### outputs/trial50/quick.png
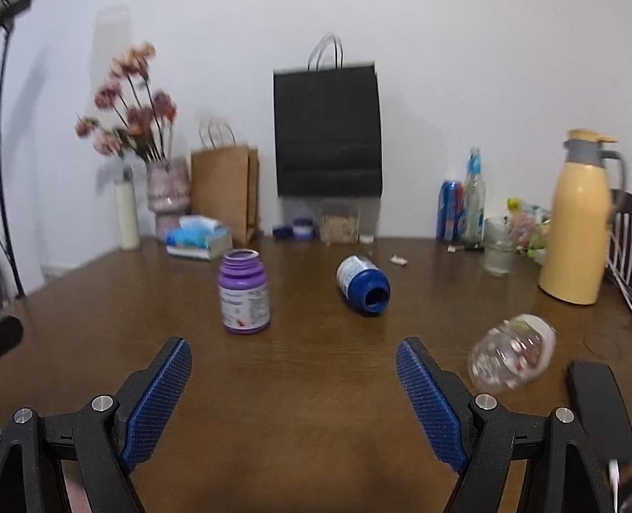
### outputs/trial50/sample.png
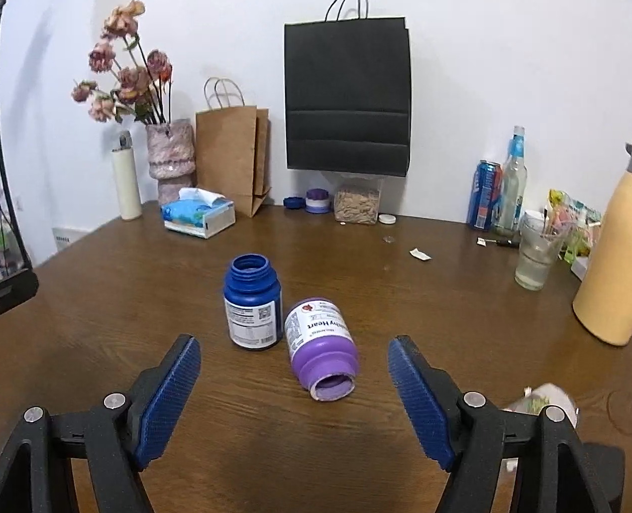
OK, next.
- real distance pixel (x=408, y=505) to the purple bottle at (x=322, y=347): 6.3 inches
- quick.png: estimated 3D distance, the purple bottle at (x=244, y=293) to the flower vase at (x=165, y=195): 22.5 inches
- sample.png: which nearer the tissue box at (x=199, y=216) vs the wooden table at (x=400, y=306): the wooden table
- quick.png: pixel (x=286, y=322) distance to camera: 16.4 inches
